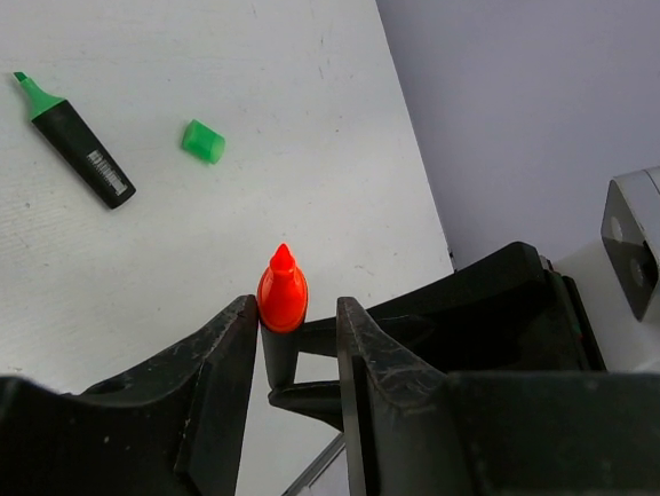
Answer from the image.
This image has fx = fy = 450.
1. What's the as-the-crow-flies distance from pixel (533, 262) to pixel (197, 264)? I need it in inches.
10.1
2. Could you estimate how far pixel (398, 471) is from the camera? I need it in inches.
2.3
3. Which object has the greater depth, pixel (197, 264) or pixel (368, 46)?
pixel (368, 46)
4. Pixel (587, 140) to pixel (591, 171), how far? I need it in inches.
1.7
